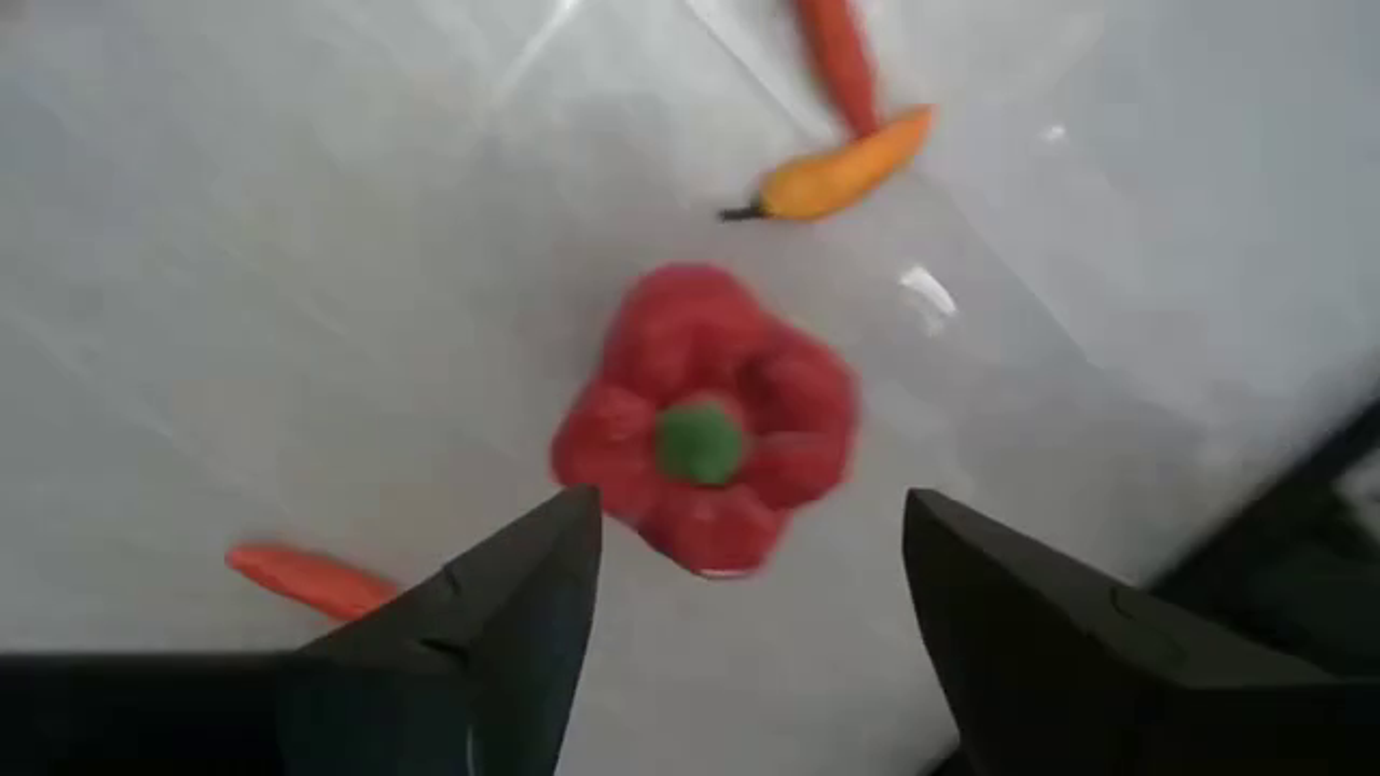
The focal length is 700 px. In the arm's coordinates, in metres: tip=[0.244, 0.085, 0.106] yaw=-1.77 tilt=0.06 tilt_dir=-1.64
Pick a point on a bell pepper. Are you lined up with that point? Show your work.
Bell pepper: pixel (706, 421)
Where the gripper would land: (728, 404)
Error right in the picture ≈ -0.005 m
Error up in the picture ≈ -0.004 m
Picture right, in the arm's axes = (cos(yaw), sin(yaw)) = (cos(-1.77), sin(-1.77)) = (-0.198, -0.980)
Picture up, in the arm's axes = (-sin(yaw), cos(yaw)) = (0.980, -0.198)
Move = error right · picture right + error up · picture up = -0.005 · (-0.198, -0.980) + (-0.004) · (0.980, -0.198) = (-0.003, 0.006) m
Target = tip + move = (0.244, 0.085) + (-0.003, 0.006) = (0.241, 0.091) m
Distance to move = √((-0.003)² + 0.006²) = 0.007 m
Lined up (within 0.02 m)? 0.007 < 0.02, so yes
